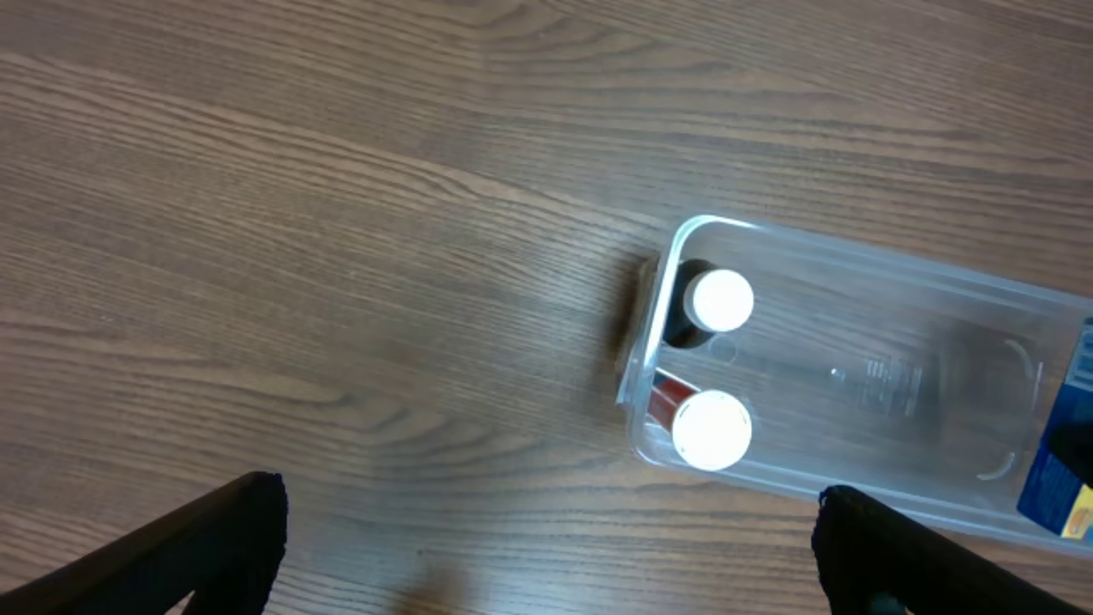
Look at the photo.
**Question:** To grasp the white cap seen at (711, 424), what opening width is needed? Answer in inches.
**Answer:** 1.4 inches

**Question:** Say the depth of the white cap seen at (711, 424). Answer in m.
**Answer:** 0.236 meters

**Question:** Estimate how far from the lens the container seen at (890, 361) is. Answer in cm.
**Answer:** 38.6 centimeters

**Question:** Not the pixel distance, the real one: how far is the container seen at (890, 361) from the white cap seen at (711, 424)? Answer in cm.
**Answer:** 22.7 centimeters

